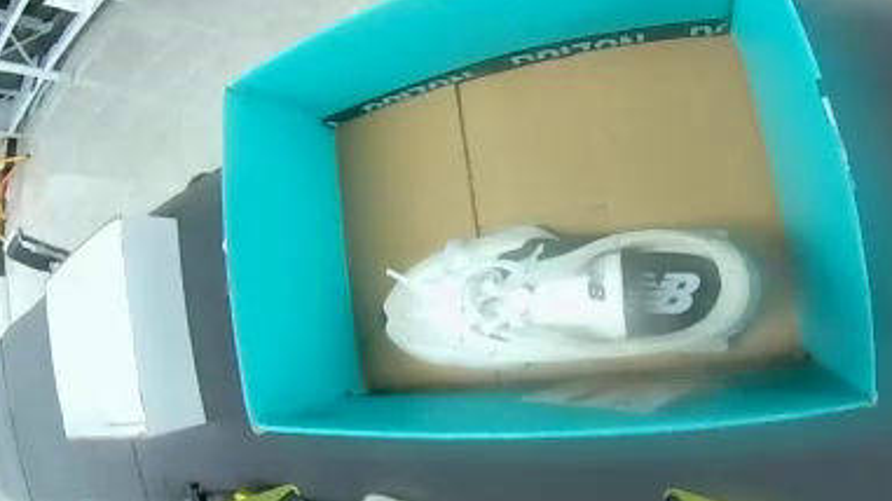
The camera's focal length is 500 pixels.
Tell me the width of the white shoe located at x=520, y=296 in the real world.
Answer: roughly 7.6cm
Checking: how far is the white shoe located at x=520, y=296 from my camera right now?
Answer: roughly 32.6cm
